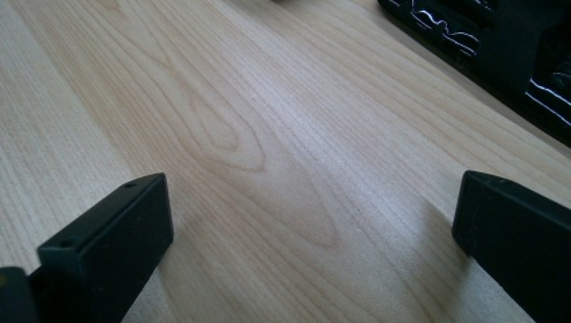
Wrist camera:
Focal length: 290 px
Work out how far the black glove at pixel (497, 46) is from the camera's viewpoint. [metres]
It's roughly 0.119 m from the lens.
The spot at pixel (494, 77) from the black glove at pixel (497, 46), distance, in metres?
About 0.012 m, straight-line.
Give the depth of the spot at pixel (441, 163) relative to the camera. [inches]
4.3 in.
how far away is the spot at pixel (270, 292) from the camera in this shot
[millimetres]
Approximately 88 mm.
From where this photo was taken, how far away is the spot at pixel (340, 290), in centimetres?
Looks like 8.9 cm.
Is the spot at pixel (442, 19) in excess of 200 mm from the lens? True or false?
False
